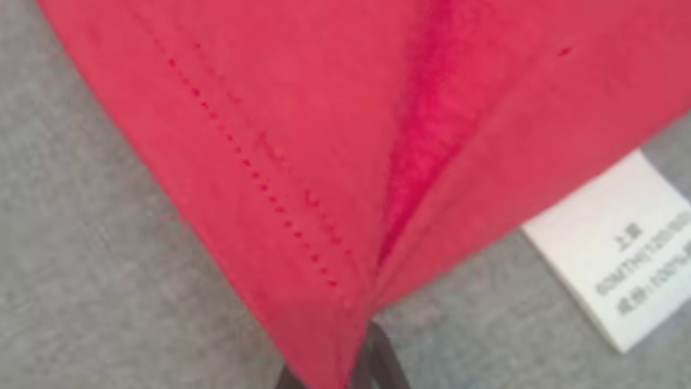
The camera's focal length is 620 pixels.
- I want to know how far the point at (152, 221) is from the camera. [millimeters]
= 102
- How far does the camera sit from the point at (284, 224) in millimeters?
= 99
- What's the distance from my viewpoint to the point at (629, 158) in millimeters?
= 107
- How far away does the point at (547, 193) sit from the point where this was shot in millimeters?
= 103
- Measure the straight-line distance from the point at (388, 296) to the point at (629, 158). [millimeters]
= 48
